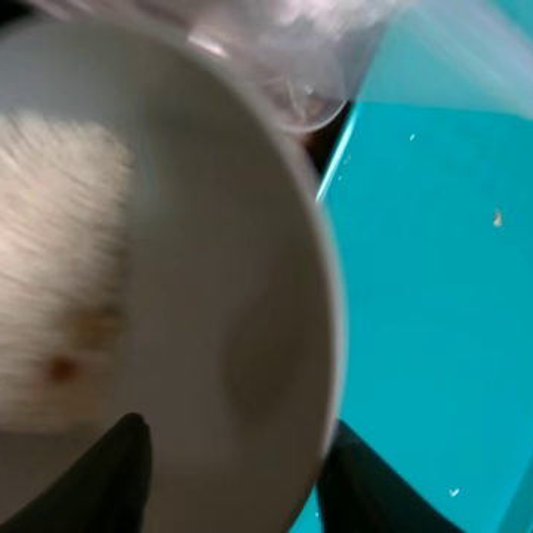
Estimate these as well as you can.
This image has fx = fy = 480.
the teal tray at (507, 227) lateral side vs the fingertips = right
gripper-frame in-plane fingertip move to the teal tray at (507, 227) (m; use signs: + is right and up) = 0.148, -0.022
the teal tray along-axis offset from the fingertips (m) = 0.173
